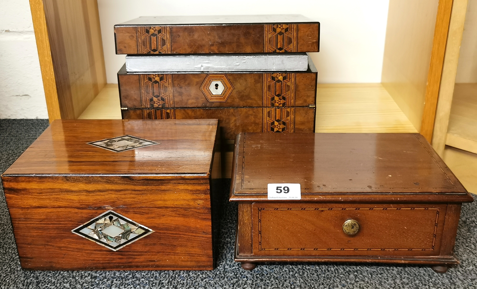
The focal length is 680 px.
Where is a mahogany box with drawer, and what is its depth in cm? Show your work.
Position in the image: (344, 200)
Edges: (232, 192), (472, 200)
Span in pixels = sqrt((472 - 232)**2 + (200 - 192)**2) = 240 px
True span ~ 31.0 cm
Depth = focal length * true span / span in pixels = 680 * 31.0 / 240 = 87.8 cm
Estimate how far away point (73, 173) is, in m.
0.855
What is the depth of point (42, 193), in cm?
86.4
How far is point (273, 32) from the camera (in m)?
0.992
